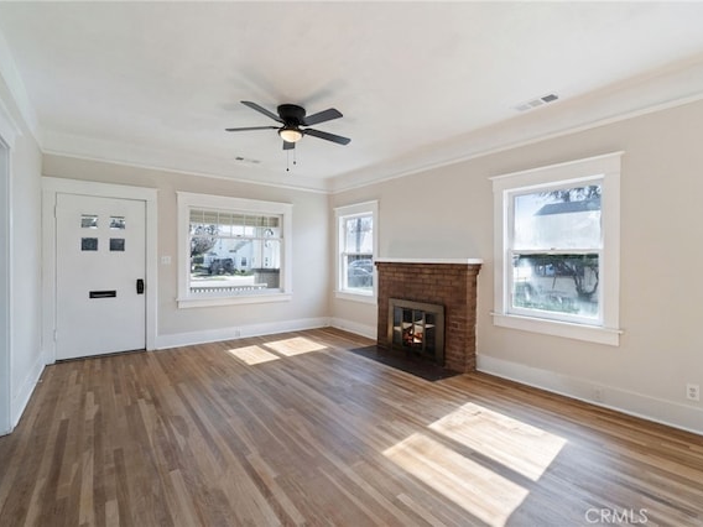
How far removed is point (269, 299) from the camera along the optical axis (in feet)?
20.4

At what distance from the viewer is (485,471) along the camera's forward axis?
2.29 metres

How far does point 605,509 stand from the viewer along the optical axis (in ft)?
6.41

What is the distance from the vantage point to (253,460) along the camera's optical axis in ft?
7.92

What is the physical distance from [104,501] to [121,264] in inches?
144

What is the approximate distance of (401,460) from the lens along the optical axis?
7.92 ft

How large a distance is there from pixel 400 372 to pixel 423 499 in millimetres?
2217

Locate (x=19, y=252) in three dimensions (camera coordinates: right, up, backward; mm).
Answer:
(-2928, 93, -3224)

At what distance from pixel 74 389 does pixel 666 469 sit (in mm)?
4976

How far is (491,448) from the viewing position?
257 cm

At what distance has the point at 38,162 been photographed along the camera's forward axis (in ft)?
14.0

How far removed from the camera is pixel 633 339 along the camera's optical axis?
313 cm

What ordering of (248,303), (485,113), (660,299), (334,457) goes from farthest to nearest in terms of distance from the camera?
1. (248,303)
2. (485,113)
3. (660,299)
4. (334,457)

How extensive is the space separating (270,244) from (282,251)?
25cm

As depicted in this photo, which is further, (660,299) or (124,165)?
(124,165)

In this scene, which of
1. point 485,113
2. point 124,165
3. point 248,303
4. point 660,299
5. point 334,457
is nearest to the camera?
point 334,457

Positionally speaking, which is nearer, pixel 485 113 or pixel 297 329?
pixel 485 113

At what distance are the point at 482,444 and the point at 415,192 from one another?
348cm

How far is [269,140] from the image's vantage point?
15.2 ft

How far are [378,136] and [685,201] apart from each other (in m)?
2.99

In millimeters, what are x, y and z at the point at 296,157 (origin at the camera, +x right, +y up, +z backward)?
(-809, 1559, -5374)

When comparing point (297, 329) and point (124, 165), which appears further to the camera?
point (297, 329)

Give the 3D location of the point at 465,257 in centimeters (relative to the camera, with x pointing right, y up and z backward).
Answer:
(142, 7, -450)
